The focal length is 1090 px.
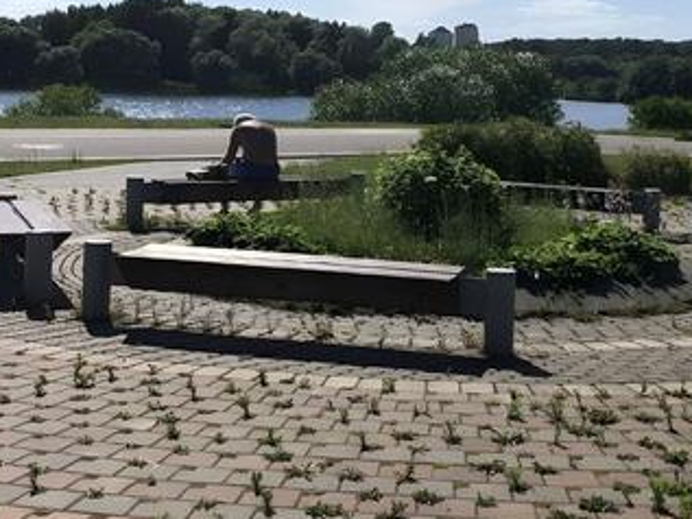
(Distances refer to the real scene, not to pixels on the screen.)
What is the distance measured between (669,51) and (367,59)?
1877 centimetres

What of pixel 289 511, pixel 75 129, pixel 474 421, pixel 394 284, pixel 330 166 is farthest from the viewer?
pixel 75 129

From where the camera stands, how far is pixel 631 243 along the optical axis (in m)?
9.08

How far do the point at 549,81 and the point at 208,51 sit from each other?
37.7 metres

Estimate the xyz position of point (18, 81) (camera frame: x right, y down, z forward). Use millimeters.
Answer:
(-17771, -9686, 58788)

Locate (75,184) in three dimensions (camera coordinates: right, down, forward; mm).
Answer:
(-3733, -1056, 15100)

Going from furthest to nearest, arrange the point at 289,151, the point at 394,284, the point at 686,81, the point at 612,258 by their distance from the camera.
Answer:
1. the point at 686,81
2. the point at 289,151
3. the point at 612,258
4. the point at 394,284

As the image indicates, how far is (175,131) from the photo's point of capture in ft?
89.0

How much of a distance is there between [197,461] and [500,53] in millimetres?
32405

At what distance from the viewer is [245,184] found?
11.3 m

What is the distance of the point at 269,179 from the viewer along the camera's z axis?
1148cm

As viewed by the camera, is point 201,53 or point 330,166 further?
point 201,53

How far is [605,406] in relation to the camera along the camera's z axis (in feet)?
18.4

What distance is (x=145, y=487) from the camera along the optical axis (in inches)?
176

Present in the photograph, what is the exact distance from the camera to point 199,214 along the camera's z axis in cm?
1258

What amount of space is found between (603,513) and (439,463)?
0.77m

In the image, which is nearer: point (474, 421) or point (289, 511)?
point (289, 511)

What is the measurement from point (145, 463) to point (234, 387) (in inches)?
46.0

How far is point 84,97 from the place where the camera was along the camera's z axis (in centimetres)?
3530

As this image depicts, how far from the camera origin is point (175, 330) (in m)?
7.14

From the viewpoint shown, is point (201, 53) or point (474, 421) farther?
point (201, 53)

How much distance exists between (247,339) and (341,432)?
1.94 metres

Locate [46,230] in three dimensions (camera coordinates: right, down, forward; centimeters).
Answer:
(-221, -23, 814)
